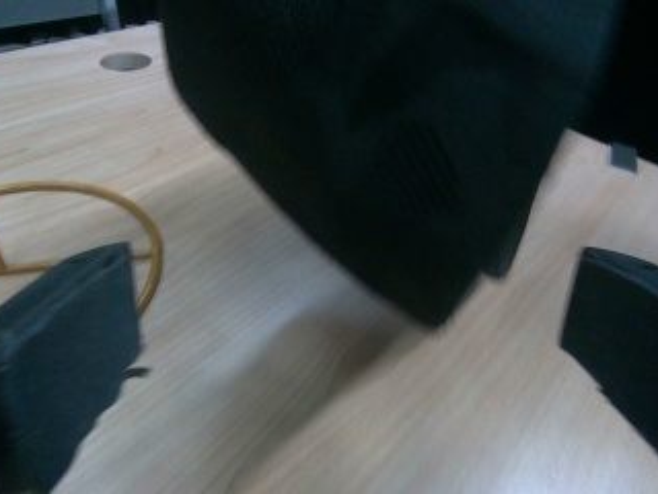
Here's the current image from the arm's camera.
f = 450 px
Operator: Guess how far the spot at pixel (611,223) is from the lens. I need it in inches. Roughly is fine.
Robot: 13in
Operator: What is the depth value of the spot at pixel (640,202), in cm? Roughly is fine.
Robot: 35cm
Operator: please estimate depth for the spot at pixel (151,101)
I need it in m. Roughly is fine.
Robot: 0.38m
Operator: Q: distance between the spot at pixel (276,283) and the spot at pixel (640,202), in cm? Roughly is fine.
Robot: 29cm
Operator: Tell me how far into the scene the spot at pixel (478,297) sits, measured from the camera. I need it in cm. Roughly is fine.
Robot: 26cm
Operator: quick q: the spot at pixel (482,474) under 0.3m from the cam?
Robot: yes
